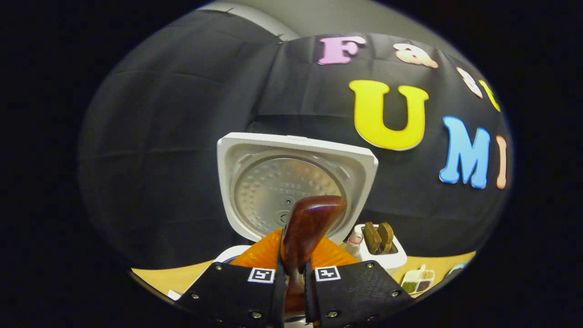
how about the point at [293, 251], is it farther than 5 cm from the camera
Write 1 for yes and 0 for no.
1
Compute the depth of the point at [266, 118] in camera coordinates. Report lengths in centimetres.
About 68.3 cm from the camera.
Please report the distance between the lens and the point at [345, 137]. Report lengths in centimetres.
Close to 52.0 cm.
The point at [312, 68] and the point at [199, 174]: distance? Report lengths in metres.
It's about 0.834 m.
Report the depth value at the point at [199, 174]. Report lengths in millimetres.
It's 639 mm away.
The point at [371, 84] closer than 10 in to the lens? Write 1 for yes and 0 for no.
0
